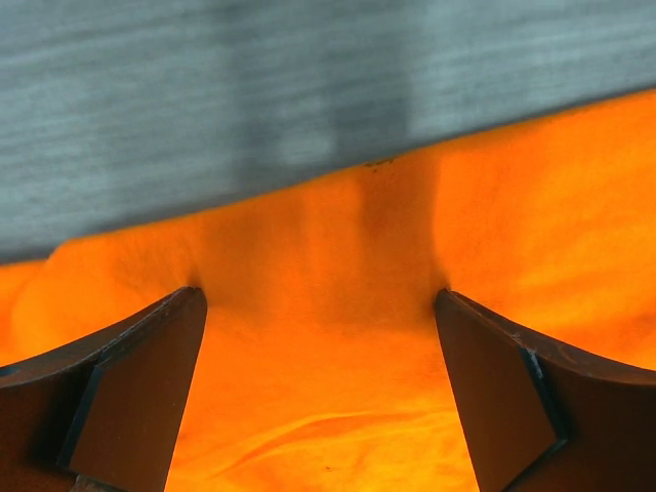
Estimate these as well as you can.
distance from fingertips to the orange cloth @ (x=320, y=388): 4.0 centimetres.
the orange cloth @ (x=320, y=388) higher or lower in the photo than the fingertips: Lower.
